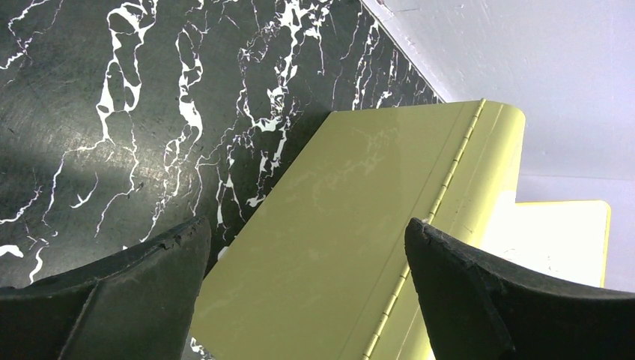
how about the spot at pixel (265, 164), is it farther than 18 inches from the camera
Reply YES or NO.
NO
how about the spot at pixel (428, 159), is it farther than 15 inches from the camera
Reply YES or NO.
NO
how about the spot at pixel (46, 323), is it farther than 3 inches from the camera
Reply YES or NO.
NO
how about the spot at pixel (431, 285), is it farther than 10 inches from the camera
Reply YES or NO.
NO
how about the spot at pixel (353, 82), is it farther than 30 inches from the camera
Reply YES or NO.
NO
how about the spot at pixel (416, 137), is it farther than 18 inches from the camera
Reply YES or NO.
NO
